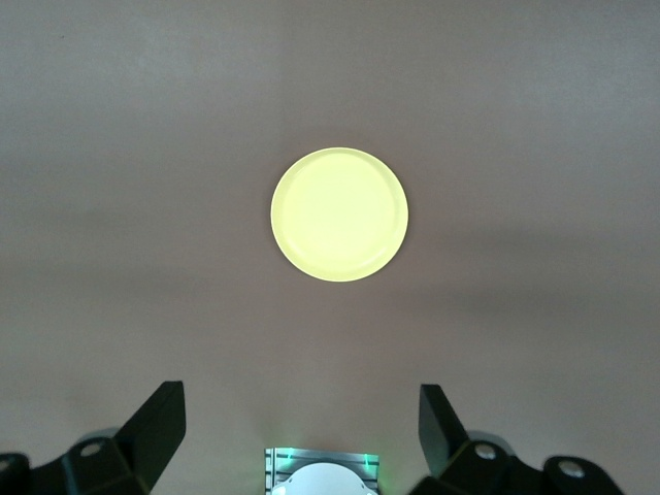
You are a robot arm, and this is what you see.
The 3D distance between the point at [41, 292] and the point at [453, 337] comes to 0.636 metres.
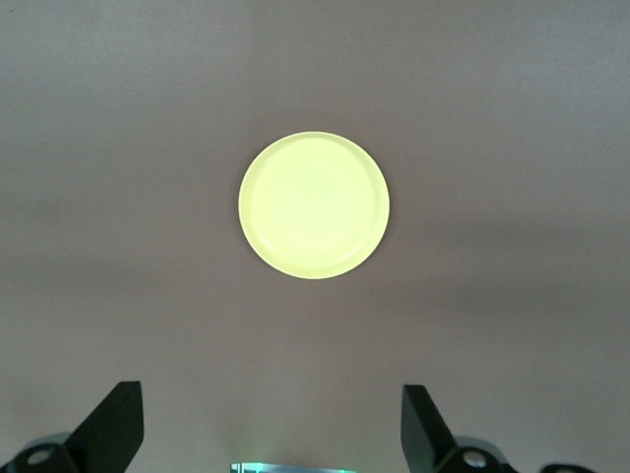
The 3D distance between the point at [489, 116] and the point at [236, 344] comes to 0.443 metres.
